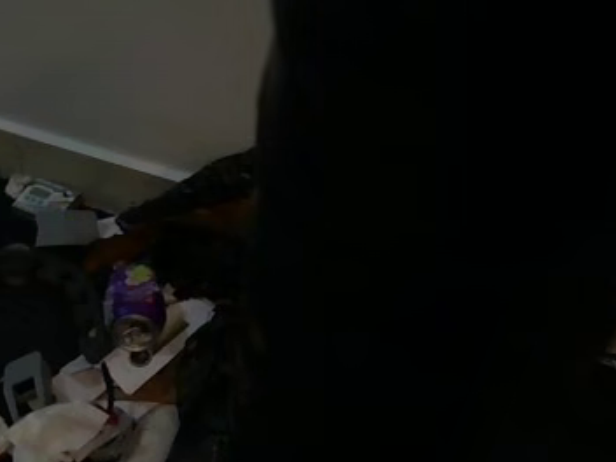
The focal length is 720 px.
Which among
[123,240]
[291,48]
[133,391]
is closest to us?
[291,48]

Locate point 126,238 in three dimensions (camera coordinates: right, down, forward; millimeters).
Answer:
(-134, 6, 515)

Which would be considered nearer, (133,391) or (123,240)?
(133,391)

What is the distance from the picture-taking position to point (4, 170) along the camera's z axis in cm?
57.3

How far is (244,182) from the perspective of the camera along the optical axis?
1.630ft

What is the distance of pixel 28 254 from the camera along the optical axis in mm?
510

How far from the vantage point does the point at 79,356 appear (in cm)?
46.9

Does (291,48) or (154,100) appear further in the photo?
(154,100)

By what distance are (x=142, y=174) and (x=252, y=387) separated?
0.500m

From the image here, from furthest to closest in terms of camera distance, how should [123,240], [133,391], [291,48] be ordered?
[123,240] > [133,391] > [291,48]

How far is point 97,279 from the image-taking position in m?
0.505

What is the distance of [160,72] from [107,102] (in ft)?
0.176

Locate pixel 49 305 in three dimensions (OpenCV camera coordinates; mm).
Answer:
(-188, 54, 496)

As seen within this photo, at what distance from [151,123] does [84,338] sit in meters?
0.168

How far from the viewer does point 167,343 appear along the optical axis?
46.9cm

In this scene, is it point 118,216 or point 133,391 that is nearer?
point 133,391

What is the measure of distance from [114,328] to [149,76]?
179 millimetres

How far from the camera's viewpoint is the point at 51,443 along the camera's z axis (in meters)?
0.407

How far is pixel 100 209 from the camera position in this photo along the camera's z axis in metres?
0.571

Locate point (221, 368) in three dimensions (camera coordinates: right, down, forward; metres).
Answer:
(-0.057, 0.092, 0.460)

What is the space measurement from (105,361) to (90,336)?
0.078 feet

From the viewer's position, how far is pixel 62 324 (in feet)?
1.592

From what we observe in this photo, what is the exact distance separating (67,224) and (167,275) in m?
0.102
